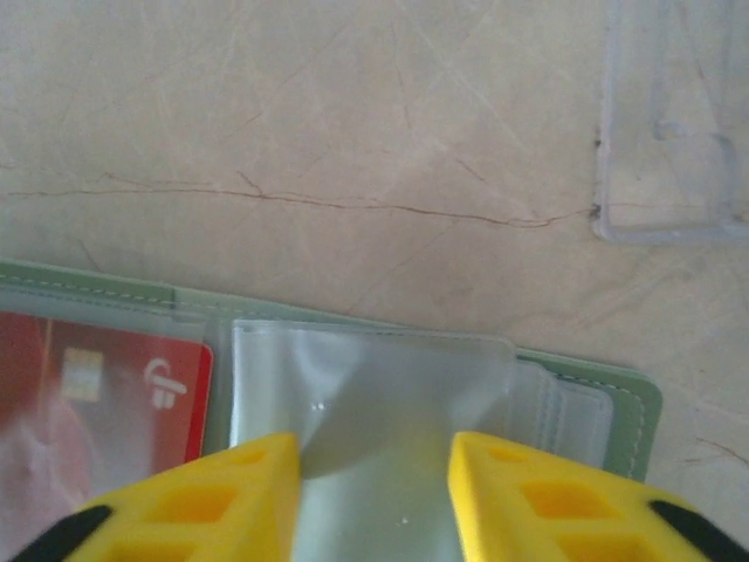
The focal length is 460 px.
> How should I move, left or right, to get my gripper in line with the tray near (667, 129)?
right
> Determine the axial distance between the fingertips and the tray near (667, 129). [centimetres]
approximately 2.4 centimetres
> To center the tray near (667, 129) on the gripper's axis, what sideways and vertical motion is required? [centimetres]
right by 5.6 centimetres / up by 6.0 centimetres
